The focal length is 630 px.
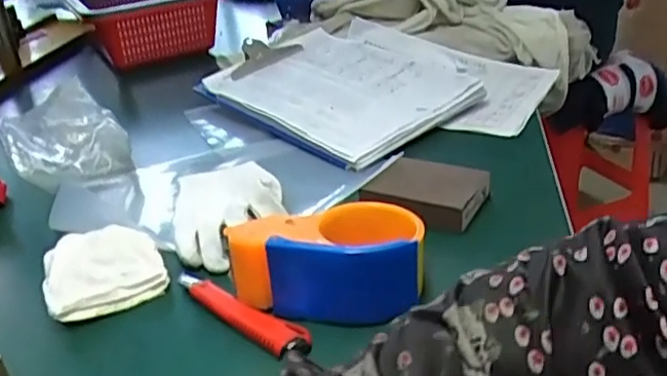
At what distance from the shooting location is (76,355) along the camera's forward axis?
43.8 cm

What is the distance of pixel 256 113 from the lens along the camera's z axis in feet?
2.510

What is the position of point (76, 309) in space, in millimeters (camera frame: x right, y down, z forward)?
(-189, 89, 460)

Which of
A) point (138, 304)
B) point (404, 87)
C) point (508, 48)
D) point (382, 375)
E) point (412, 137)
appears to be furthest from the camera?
point (508, 48)

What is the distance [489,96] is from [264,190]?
1.162 ft

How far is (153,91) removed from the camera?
1.048 metres

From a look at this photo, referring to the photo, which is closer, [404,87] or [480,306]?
[480,306]

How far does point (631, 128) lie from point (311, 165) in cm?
208.1

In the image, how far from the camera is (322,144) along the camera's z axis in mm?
664

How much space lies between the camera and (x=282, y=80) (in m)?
0.828

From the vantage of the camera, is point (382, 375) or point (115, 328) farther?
point (115, 328)

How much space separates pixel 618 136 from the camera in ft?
7.744

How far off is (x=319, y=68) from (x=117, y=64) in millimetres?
385

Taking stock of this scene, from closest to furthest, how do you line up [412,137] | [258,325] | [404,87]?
[258,325] → [412,137] → [404,87]

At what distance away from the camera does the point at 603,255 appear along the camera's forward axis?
0.283m

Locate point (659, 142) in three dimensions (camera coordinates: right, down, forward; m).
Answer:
(1.129, -0.158, 2.169)

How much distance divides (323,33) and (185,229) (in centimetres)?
52.1

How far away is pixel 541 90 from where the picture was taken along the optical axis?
773 millimetres

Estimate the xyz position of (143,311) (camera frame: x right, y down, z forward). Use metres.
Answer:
(-0.144, 0.094, 0.474)

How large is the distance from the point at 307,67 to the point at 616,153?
1.921m

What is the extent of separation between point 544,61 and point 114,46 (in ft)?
2.185

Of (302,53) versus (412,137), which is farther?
(302,53)

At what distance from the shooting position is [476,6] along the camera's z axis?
3.164ft
